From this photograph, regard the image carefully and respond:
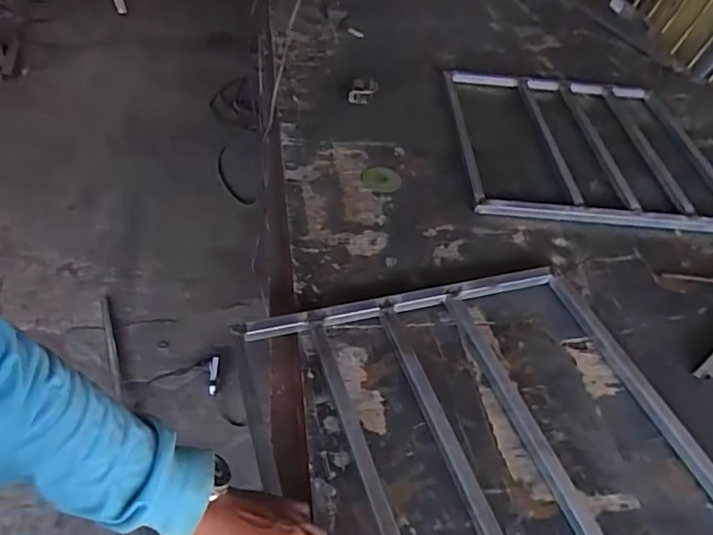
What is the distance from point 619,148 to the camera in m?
1.24

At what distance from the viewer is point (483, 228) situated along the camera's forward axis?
3.228 feet

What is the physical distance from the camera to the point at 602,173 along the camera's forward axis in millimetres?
1162

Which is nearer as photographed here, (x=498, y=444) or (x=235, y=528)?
(x=235, y=528)

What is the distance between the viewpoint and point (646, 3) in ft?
6.77

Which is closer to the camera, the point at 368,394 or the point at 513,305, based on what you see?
the point at 368,394

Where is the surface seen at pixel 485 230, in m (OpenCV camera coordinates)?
(0.236, -0.068, 0.983)

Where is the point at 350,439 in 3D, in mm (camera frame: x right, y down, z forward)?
(-9, 214, 664)

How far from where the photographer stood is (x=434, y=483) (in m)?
0.66

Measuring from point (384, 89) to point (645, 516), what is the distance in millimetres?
1146

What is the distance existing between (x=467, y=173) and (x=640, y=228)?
1.103 ft

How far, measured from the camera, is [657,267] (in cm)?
95.9

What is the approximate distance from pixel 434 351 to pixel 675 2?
1957 millimetres

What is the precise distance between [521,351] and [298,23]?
1.18 metres

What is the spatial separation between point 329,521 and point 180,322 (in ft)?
3.79

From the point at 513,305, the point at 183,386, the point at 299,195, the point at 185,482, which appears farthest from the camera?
the point at 183,386

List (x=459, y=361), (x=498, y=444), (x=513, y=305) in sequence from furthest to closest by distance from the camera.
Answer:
(x=513, y=305) > (x=459, y=361) > (x=498, y=444)

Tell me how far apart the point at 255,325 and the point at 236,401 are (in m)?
0.82

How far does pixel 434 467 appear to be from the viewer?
0.67 m

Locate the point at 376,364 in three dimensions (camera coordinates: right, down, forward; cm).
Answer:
(2.8, 13.8, 76.0)

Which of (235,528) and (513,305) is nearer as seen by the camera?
(235,528)

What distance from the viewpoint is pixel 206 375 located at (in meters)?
1.54

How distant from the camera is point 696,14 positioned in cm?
183.0
